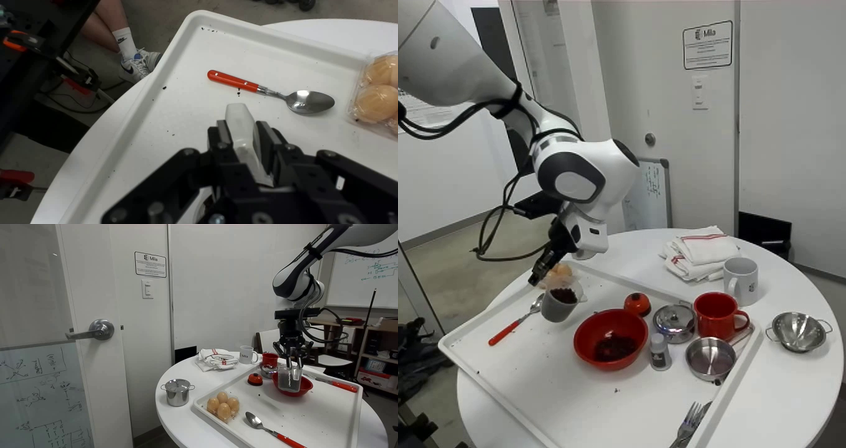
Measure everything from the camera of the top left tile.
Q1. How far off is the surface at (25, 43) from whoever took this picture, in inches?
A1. about 12.9 inches

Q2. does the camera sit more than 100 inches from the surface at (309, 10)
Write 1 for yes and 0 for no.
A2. 0

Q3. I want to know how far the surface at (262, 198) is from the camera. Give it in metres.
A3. about 0.085 metres

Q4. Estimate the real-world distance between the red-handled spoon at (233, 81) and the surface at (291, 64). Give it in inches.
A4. about 4.1 inches

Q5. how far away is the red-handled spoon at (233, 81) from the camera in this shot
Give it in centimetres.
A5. about 36.8 centimetres

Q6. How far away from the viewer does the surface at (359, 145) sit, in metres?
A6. about 0.317 metres

